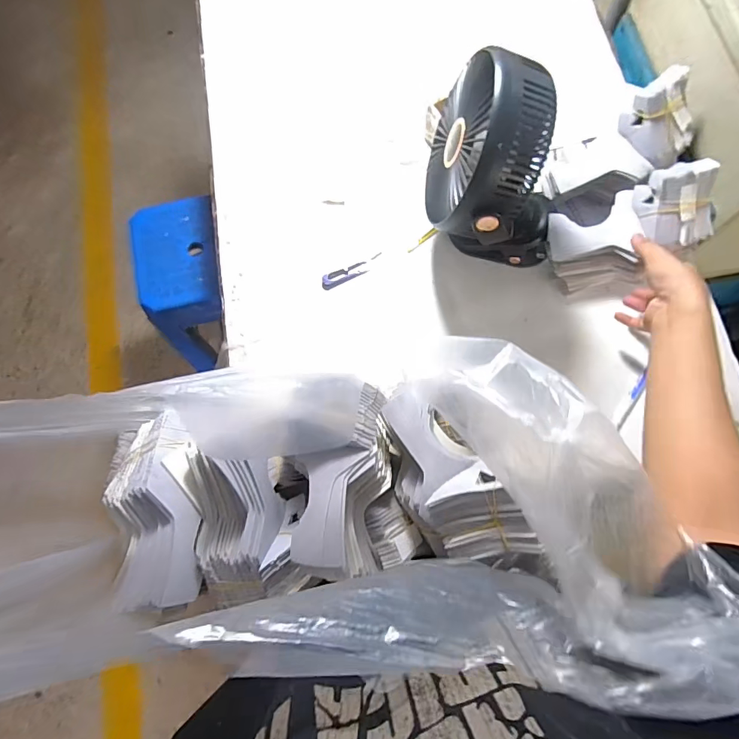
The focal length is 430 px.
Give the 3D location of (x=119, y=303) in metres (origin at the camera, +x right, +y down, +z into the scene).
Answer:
(-0.940, -0.249, 1.679)

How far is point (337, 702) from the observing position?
0.918 ft

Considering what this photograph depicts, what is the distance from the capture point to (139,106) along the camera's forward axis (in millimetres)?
1770

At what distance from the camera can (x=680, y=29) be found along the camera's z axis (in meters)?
0.639

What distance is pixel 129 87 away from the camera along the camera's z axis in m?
1.776

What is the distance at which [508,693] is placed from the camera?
0.231m

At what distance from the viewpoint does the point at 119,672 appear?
1.211m

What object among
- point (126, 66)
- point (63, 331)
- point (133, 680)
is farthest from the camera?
point (126, 66)

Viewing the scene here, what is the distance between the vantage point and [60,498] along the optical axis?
391 millimetres

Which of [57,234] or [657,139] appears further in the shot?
[57,234]

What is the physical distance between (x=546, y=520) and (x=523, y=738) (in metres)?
0.115

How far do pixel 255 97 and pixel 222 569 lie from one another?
76.4 cm

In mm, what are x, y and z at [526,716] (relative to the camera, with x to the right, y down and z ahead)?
(80, 176, 216)

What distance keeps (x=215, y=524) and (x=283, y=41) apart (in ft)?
2.870

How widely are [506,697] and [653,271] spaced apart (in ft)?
1.495

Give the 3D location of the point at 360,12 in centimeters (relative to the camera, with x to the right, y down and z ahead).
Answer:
(-1.6, -70.7, 86.7)

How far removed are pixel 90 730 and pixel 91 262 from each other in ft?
5.083

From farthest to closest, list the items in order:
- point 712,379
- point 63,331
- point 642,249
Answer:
point 63,331
point 642,249
point 712,379

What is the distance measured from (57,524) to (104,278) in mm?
1663

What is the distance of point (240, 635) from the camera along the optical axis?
0.253m

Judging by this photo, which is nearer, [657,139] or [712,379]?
[712,379]

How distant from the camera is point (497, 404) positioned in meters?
0.306

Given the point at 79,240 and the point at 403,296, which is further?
the point at 79,240
